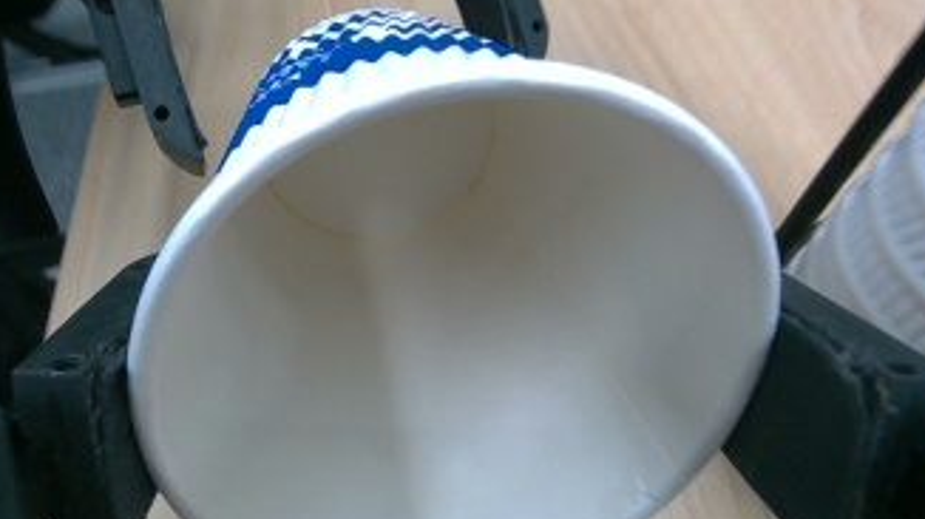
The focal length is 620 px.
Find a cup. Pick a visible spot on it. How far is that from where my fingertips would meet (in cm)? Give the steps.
Where the fingertips would meet: pixel (436, 276), depth ≈ 11.2 cm
Cup: pixel (455, 327), depth ≈ 10.2 cm
Forward = object depth - fingertip depth = 10.2 - 11.2 = -1.0 cm
Right of the fingertips ≈ 0.2 cm
Down from the fingertips ≈ 0.8 cm
Distance = √(forward² + right² + down²) = √((-1.0)² + 0.2² + 0.8²) = 1.3 cm
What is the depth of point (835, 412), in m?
0.06
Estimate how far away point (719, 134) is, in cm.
24.7
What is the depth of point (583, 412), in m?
0.09
